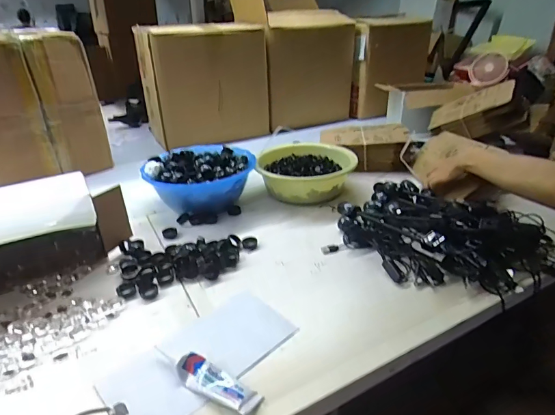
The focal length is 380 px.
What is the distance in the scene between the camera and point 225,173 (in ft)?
2.709

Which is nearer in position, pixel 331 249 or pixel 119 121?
pixel 331 249

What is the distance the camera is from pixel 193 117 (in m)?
1.162

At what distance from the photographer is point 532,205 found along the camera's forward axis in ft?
2.177

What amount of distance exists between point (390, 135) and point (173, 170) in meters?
0.536

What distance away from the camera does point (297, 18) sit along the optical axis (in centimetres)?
138.6

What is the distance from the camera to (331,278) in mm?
609

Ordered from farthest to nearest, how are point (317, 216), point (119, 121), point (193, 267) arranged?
point (119, 121), point (317, 216), point (193, 267)

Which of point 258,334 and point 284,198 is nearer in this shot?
point 258,334

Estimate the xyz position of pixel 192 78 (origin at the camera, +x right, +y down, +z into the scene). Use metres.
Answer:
(-0.249, -0.379, 1.112)

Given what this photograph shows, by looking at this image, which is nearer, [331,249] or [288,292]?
[288,292]

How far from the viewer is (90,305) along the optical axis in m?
0.560

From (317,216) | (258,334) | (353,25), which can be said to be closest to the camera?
(258,334)

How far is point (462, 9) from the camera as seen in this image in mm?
1761

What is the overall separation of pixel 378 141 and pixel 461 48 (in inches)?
42.58

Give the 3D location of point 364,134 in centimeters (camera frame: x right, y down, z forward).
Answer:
(23.0, -19.4, 100.2)

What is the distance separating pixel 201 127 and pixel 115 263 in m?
0.634

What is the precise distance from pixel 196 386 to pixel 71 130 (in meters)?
0.791

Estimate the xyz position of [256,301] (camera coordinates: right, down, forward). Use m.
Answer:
(-0.032, 0.143, 0.579)

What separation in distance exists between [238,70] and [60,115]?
1.659 feet

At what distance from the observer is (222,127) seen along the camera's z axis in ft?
3.988

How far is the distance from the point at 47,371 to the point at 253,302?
278mm

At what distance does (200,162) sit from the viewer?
83.6 centimetres
